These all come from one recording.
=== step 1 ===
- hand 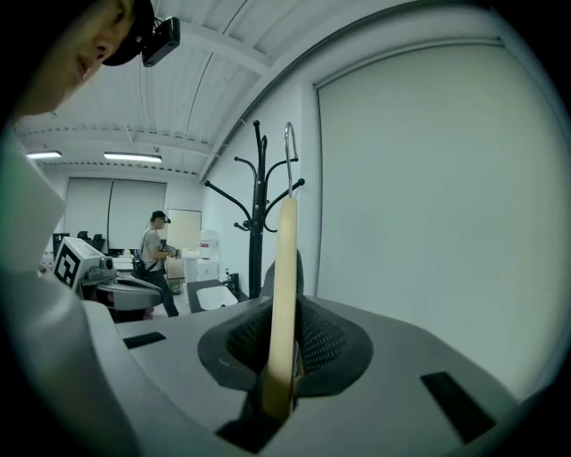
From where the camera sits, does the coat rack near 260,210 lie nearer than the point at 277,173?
Yes.
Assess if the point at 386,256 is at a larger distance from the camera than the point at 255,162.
No.
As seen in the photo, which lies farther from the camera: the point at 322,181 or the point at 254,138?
Probably the point at 254,138.
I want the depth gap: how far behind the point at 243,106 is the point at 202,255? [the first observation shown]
The point at 202,255 is farther by 64.5 cm.
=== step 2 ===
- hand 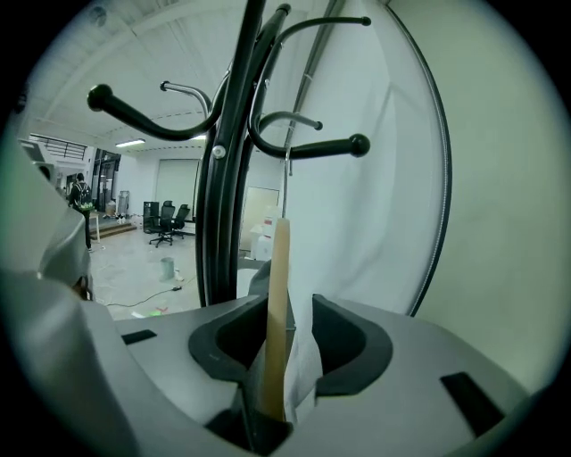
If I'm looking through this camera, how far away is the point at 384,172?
It's 21.3 cm away.
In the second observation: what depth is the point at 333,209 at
Maybe 43.4 cm.
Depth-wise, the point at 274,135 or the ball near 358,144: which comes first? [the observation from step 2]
Should be the ball near 358,144.
